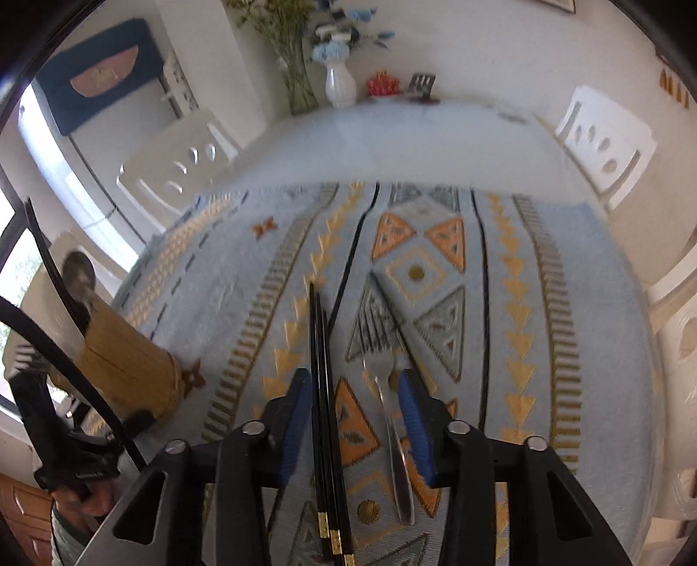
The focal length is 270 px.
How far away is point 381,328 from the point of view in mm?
215

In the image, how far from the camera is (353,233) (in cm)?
27.5

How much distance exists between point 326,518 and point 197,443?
0.416 feet

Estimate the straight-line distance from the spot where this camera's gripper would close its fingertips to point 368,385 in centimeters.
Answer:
6.7

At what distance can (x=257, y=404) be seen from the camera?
7.75 inches

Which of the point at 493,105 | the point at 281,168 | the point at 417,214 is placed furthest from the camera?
the point at 493,105

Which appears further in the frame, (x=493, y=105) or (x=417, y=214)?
(x=493, y=105)

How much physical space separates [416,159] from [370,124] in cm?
22.5

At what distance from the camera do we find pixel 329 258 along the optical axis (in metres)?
0.264

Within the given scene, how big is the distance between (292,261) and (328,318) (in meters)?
0.083

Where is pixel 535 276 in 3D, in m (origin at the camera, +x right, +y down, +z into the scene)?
(0.171, -0.029, 0.205)

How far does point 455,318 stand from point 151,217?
626 millimetres

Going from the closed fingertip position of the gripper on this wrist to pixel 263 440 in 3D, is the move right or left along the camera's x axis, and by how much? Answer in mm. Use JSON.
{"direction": "left", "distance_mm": 26}

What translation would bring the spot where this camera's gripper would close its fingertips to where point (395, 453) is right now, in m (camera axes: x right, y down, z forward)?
(0.029, 0.062, 0.031)

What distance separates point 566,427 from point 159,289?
47.0 cm

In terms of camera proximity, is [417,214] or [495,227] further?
[417,214]

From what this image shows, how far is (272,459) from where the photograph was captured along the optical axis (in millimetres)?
63

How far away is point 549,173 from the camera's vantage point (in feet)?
1.017

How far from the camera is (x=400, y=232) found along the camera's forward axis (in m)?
0.263

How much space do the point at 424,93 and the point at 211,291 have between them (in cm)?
72.3

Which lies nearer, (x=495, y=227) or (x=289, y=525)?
(x=289, y=525)

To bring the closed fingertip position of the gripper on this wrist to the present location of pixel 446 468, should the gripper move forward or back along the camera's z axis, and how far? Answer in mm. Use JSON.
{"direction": "back", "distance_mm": 70}

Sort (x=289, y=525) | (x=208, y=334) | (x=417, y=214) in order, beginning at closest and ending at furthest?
(x=289, y=525)
(x=208, y=334)
(x=417, y=214)

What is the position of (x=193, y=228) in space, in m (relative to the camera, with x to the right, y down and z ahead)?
(-0.253, -0.129, 0.364)

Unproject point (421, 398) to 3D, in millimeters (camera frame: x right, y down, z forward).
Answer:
(24, 31, 86)

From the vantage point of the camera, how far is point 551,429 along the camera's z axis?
0.454 ft

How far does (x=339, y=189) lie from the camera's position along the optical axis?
0.353m
